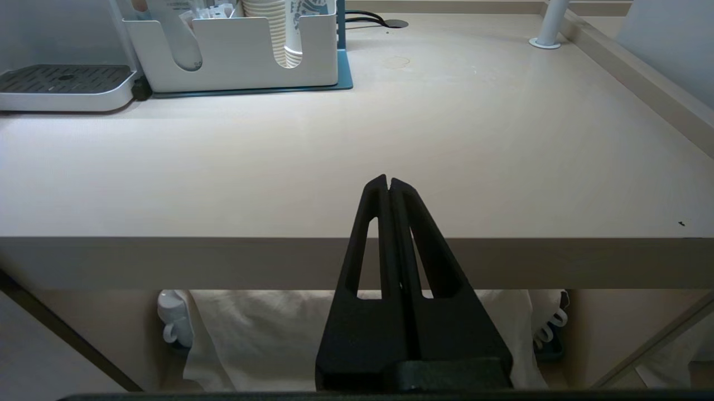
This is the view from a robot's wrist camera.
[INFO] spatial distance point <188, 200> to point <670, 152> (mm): 557
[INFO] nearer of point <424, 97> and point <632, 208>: point <632, 208>
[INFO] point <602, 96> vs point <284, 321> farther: point <284, 321>
